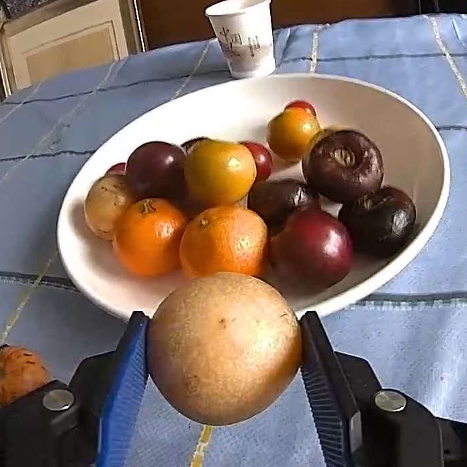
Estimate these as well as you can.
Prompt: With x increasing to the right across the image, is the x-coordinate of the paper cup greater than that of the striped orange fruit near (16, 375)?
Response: yes

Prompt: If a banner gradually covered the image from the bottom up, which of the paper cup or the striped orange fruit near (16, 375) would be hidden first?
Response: the striped orange fruit

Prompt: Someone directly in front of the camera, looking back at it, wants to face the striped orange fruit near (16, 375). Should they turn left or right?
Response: right

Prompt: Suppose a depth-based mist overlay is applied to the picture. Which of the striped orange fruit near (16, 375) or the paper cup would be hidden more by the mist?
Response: the paper cup

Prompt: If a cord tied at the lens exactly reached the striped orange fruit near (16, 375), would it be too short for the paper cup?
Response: yes

